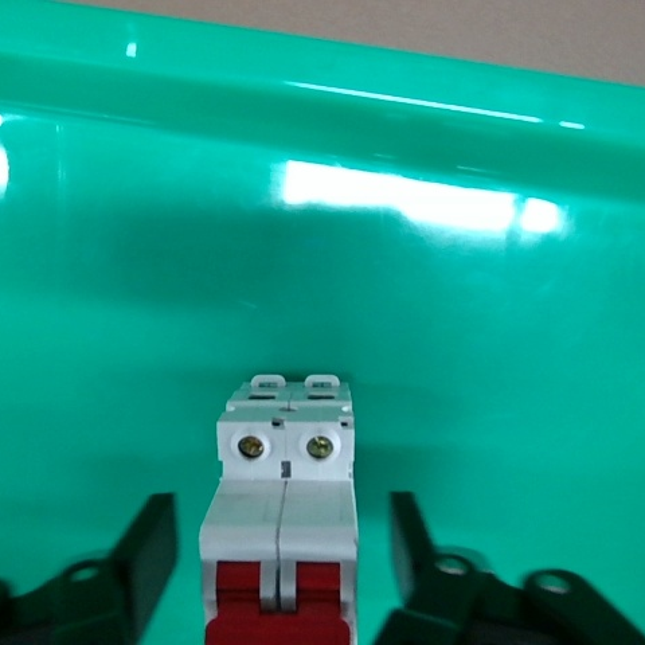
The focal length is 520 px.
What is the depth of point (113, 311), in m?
0.173
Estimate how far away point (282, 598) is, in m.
0.117
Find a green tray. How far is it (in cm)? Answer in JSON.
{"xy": [144, 214], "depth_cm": 16.7}
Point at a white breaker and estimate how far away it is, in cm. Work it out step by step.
Position in the image: (281, 511)
Endpoints: (210, 508), (355, 508)
Apparent size = 355 - 210 = 145 px
True size ≈ 3.5 cm
Depth = focal length · true size / apparent size = 520 · 3.5 / 145 = 12.6 cm
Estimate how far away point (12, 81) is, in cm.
14.7
